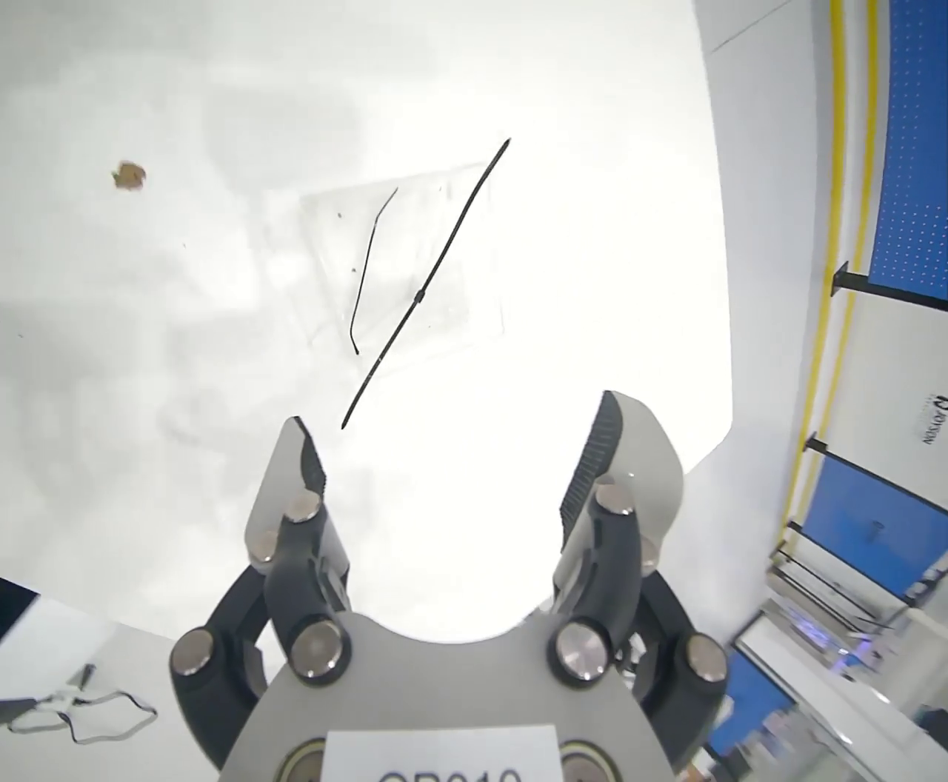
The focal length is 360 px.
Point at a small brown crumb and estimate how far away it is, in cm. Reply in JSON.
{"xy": [129, 178], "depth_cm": 14.7}
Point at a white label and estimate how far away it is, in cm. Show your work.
Pixel: (485, 753)
Edge pixels: (326, 753), (559, 753)
Size in the image = 559 - 326 = 233 px
True size ≈ 3.2 cm
Distance = focal length · true size / size in the image = 360 · 3.2 / 233 = 4.9 cm
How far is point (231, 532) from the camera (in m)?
0.242
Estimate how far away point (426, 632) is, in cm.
39.8
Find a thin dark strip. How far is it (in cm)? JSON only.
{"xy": [505, 145], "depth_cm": 21.0}
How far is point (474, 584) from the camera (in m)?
0.398
